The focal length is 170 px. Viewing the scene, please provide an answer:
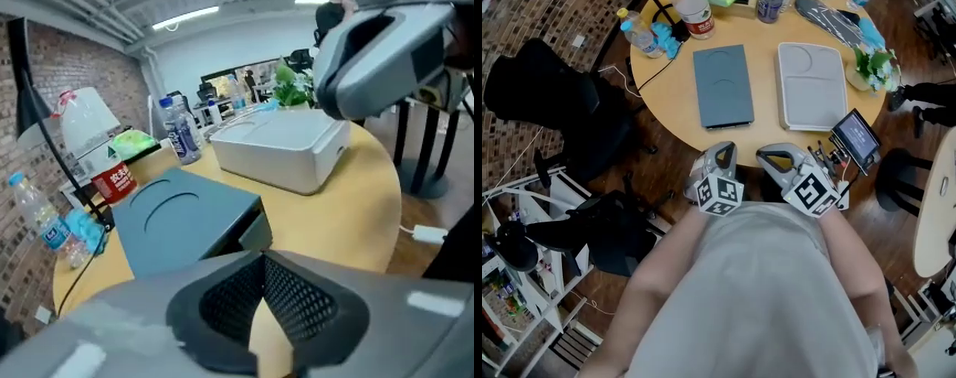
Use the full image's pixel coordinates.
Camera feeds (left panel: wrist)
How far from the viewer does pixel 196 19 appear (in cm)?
199.0

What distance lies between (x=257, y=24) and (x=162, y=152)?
352.6cm

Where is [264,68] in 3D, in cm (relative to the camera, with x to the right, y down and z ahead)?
(50.1, -234.4, 270.4)

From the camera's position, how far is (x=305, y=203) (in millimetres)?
242

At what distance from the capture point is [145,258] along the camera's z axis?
16.0cm

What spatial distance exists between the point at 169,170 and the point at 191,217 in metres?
0.17

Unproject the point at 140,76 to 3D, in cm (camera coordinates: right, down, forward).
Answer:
(-186.7, -199.9, 246.5)

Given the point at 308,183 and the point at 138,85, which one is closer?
the point at 308,183

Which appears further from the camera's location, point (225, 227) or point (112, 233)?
point (112, 233)

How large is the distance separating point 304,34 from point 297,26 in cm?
21.3

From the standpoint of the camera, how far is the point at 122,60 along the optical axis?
6.271 ft

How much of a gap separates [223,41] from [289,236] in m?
3.57

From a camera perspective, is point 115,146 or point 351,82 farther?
point 115,146

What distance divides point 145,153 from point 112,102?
2.13m

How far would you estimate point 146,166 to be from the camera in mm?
449

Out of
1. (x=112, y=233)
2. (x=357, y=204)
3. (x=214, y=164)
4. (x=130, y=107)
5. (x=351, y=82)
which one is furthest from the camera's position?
(x=130, y=107)

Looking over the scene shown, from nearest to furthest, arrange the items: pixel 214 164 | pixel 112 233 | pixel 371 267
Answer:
pixel 371 267 < pixel 112 233 < pixel 214 164

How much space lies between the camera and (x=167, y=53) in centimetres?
242.5

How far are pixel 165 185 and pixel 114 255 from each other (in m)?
0.17

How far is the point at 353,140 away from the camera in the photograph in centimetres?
32.4

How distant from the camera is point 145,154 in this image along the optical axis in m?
0.44

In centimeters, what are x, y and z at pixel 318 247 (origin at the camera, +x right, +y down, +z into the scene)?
(9.5, 7.2, 18.2)

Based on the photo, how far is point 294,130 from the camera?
0.26 meters
